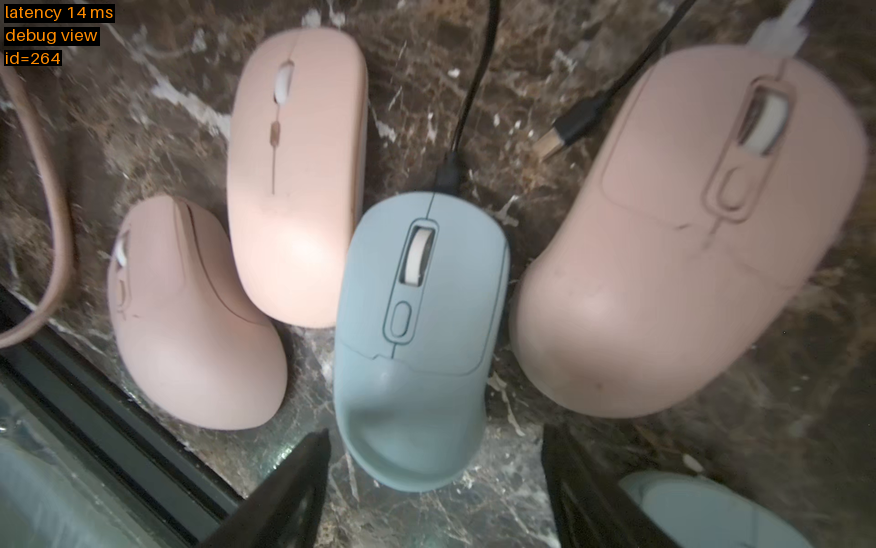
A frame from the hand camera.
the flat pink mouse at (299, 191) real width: 2.2 inches
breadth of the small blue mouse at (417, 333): 2.1 inches
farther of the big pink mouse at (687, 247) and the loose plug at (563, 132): the loose plug
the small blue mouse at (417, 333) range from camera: 3.7 inches
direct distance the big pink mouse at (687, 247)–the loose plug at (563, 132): 2.1 inches
